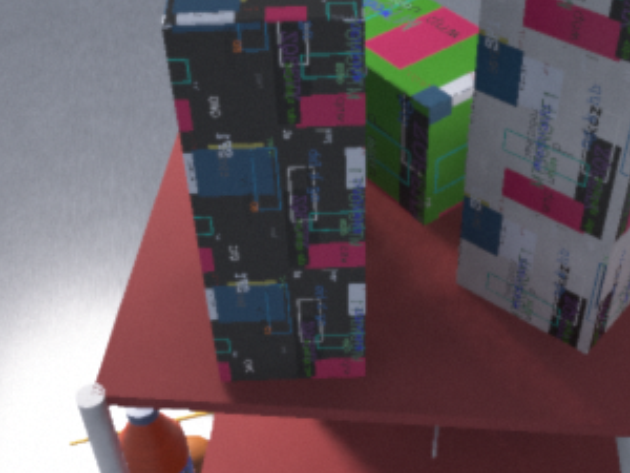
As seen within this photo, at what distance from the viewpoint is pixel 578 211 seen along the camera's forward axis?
0.416 m

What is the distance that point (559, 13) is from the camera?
0.367 metres

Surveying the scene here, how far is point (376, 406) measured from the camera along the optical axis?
44.6 centimetres

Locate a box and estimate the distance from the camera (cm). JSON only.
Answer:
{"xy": [274, 139], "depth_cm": 36.2}

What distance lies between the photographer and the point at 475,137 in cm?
43.3

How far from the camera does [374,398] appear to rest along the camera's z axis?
17.70 inches

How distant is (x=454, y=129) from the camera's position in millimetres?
501

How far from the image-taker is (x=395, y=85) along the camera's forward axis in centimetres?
49.5
